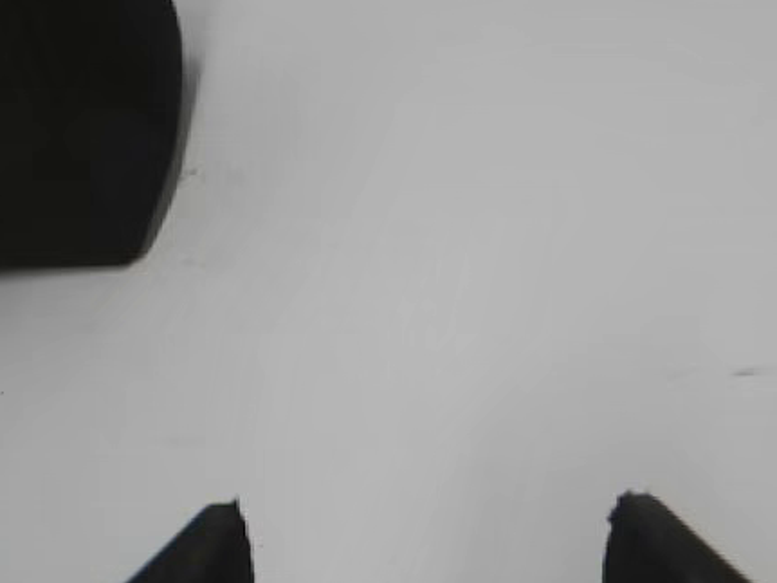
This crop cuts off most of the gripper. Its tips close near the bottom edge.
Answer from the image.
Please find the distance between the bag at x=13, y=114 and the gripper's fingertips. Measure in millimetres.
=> roughly 327 mm
